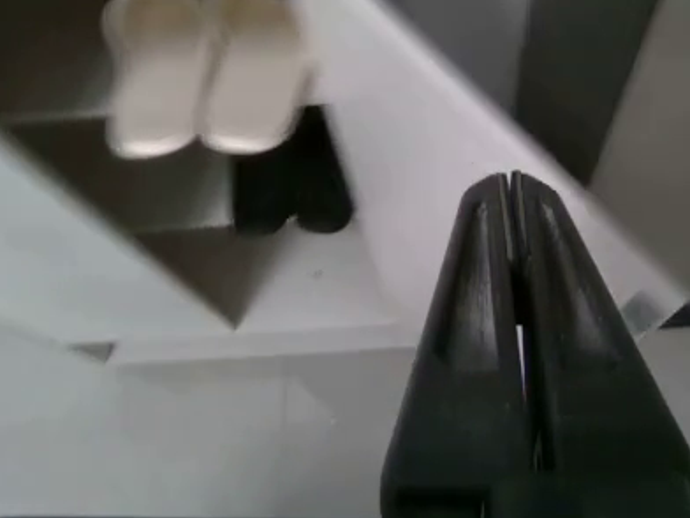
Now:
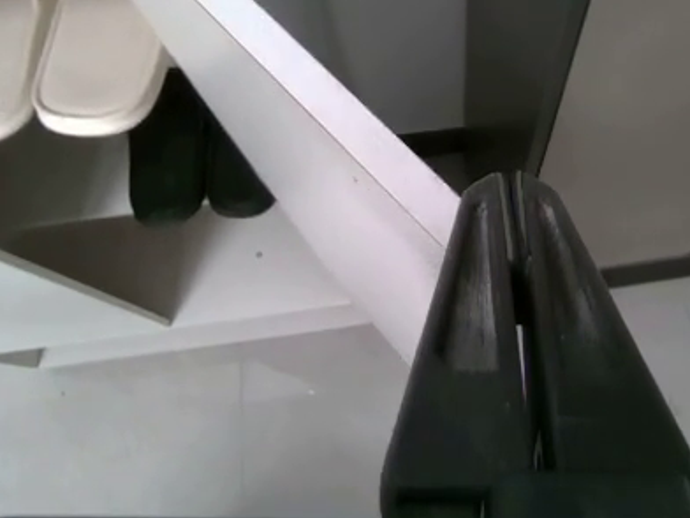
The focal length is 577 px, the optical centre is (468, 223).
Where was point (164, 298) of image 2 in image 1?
[234, 305]
